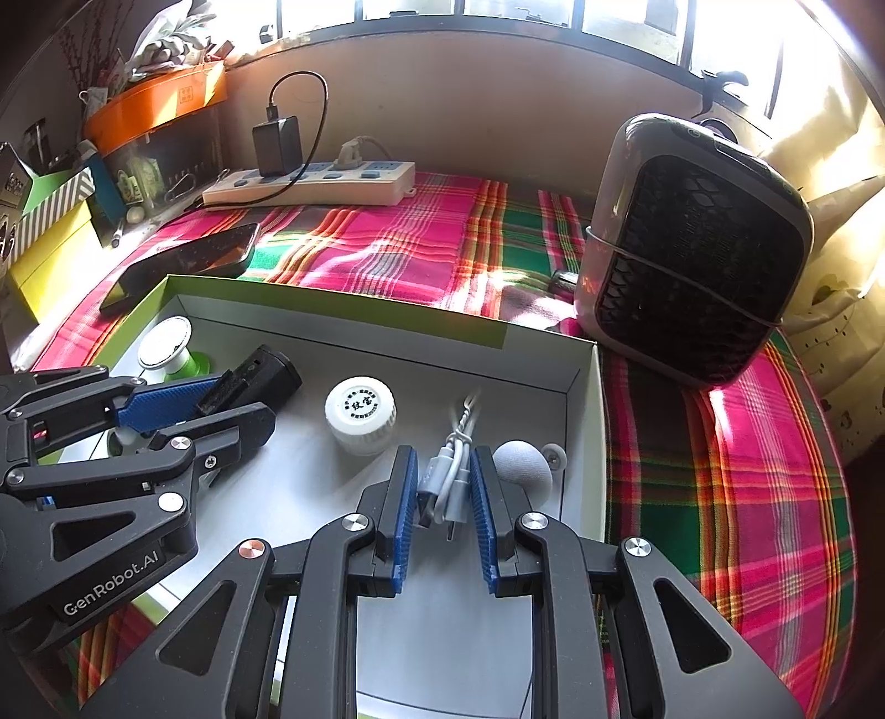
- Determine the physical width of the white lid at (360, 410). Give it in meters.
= 0.026
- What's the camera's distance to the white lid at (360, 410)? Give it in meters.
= 0.123
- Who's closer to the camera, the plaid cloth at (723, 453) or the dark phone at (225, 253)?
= plaid cloth
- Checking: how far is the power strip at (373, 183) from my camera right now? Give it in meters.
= 0.272
